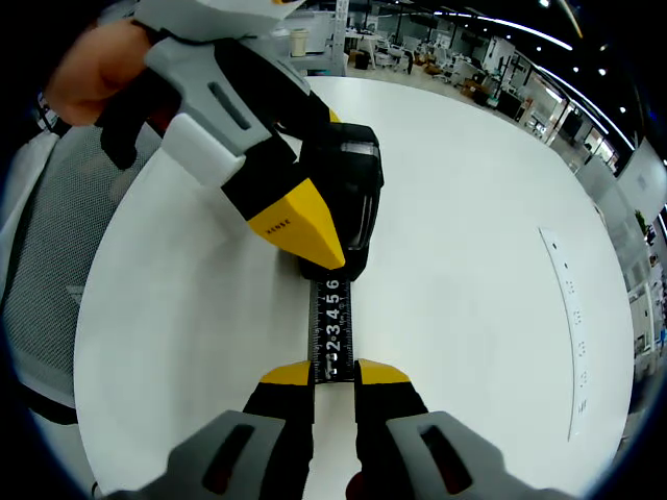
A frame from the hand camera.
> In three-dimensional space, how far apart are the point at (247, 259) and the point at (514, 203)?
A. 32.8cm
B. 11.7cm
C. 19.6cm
A. 32.8cm
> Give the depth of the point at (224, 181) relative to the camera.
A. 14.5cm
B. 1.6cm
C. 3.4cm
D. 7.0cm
D. 7.0cm
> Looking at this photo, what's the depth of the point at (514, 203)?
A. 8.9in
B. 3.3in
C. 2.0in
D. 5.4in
A. 8.9in
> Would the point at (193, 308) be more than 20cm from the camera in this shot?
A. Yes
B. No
B. No
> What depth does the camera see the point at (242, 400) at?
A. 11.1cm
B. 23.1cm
A. 11.1cm
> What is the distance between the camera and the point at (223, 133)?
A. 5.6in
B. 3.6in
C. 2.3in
C. 2.3in
